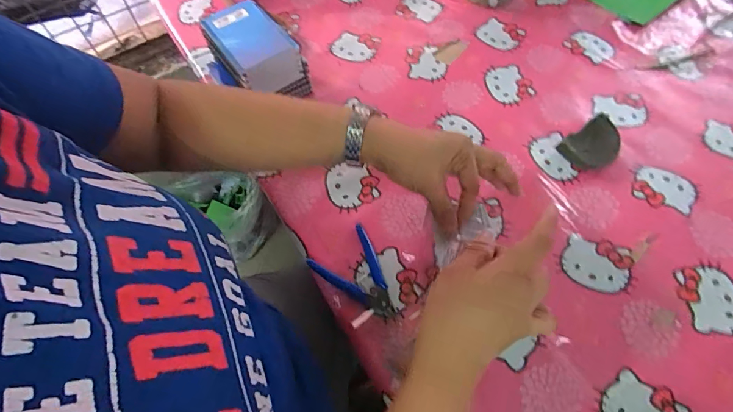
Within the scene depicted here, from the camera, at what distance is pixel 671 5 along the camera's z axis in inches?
29.00

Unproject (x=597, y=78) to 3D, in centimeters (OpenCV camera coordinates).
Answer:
(38.0, -21.0, 65.9)

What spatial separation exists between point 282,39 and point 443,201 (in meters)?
0.349

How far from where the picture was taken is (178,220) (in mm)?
259

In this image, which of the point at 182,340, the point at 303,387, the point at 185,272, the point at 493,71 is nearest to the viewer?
the point at 182,340

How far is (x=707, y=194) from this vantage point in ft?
1.781

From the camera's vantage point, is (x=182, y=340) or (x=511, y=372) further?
(x=511, y=372)

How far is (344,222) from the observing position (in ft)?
1.769

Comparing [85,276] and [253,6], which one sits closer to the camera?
[85,276]

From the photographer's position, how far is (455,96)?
0.651 meters

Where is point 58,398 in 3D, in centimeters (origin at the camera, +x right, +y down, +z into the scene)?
(-12.3, 7.7, 16.1)

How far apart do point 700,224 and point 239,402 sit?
1.928ft

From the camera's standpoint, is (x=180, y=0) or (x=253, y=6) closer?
(x=253, y=6)

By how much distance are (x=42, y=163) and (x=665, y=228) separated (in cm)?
63.4

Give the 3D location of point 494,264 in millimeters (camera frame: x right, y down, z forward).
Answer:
(96, 44, 300)

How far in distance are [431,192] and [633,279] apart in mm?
308

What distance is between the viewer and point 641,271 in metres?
0.489

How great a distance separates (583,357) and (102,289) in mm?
459

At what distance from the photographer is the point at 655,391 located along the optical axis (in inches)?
16.59

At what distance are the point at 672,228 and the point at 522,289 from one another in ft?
1.146

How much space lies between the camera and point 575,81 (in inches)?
25.80

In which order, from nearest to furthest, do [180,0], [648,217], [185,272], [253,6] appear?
[185,272] → [648,217] → [253,6] → [180,0]

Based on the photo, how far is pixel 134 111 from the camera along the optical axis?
14.33 inches
